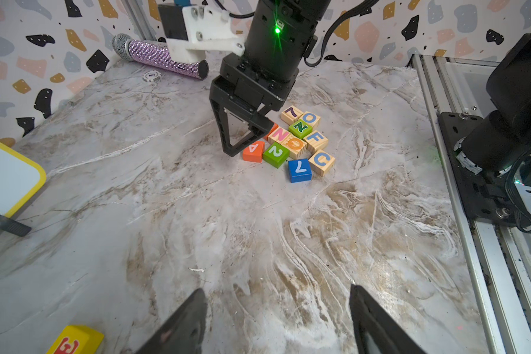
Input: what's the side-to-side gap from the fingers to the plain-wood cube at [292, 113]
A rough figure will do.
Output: 2cm to the right
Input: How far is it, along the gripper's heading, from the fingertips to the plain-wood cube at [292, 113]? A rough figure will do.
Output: 31cm
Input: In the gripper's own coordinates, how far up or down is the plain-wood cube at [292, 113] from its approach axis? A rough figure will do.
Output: 3cm up
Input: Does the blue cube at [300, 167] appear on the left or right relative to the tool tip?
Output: Right
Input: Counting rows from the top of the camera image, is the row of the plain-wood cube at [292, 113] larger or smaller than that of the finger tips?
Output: Smaller
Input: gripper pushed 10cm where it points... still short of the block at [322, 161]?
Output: Yes
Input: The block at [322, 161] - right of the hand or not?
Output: Yes
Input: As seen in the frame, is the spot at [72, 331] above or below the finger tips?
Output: Below
